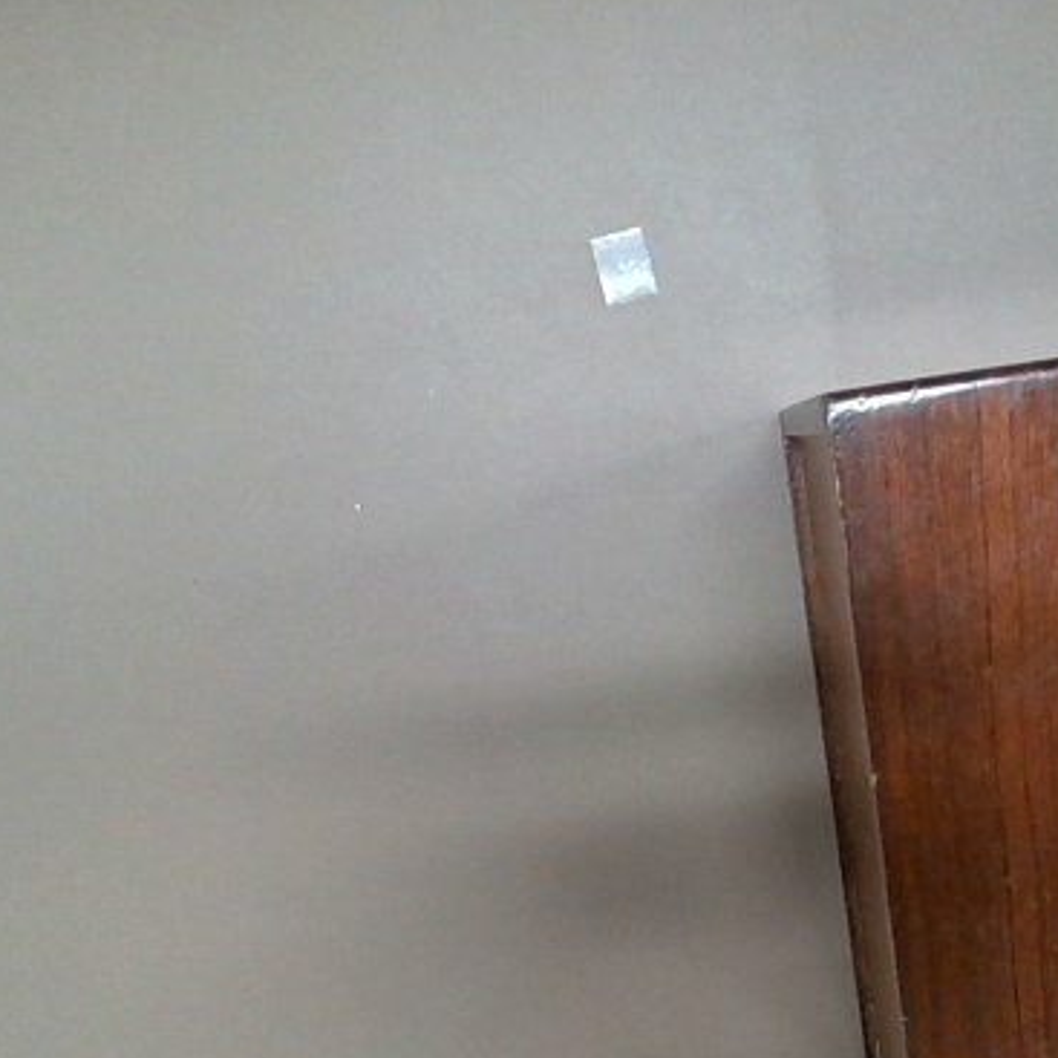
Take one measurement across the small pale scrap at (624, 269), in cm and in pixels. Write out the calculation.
True size ≈ 3.0 cm
Endpoints: (616, 235), (633, 302)
Apparent size = √((633 - 616)² + (302 - 235)²) = 69 px
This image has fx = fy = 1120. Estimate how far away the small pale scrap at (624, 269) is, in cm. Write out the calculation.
Depth = focal length · true size / apparent size = 1120 · 3.0 / 69 = 48.7 cm
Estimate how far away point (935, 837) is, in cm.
33.8
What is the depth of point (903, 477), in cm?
31.6
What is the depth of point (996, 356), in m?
0.509
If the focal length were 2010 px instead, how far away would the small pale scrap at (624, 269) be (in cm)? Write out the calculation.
Depth = focal length · true size / apparent size = 2010 · 3.0 / 69 = 87.4 cm
